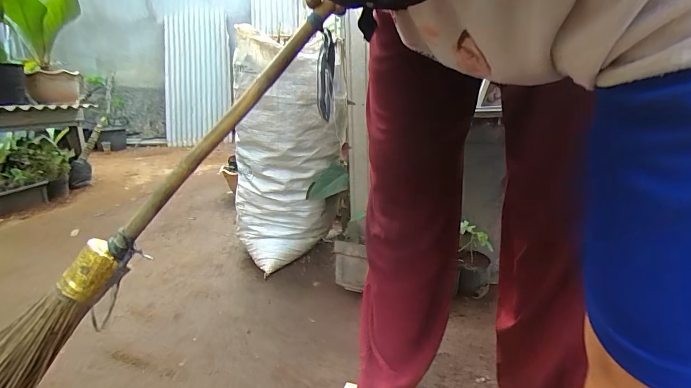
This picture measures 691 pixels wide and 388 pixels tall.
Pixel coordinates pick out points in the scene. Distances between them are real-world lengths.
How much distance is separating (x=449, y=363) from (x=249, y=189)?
2.484 feet

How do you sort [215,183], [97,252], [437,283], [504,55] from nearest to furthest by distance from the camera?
[504,55] < [97,252] < [437,283] < [215,183]

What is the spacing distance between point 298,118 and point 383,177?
0.507 metres

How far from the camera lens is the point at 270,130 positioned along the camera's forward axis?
96.6 cm

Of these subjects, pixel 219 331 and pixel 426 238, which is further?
pixel 219 331

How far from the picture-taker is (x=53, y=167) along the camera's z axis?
168.6 centimetres

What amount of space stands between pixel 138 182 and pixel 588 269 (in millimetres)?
2625

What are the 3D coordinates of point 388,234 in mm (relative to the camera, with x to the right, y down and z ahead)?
(66, 62, 525)

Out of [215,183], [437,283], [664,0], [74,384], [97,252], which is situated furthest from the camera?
[215,183]

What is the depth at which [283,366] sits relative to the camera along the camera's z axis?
76.2 cm

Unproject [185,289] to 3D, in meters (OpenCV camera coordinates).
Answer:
(-0.483, 0.288, 1.031)

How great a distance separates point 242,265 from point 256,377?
1.623 ft

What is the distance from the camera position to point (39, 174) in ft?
5.249

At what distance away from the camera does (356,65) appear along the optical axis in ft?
3.192

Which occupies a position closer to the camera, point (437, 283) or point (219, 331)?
point (437, 283)

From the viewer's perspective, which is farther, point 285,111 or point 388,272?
point 285,111

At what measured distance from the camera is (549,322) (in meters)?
0.403

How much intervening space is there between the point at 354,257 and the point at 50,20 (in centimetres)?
159.4

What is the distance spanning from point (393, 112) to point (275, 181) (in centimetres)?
64.9

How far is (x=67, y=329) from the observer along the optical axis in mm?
444

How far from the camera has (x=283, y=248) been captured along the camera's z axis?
3.777ft

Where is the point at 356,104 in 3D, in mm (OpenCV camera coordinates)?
(32, -264, 1002)

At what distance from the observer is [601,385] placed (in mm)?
222
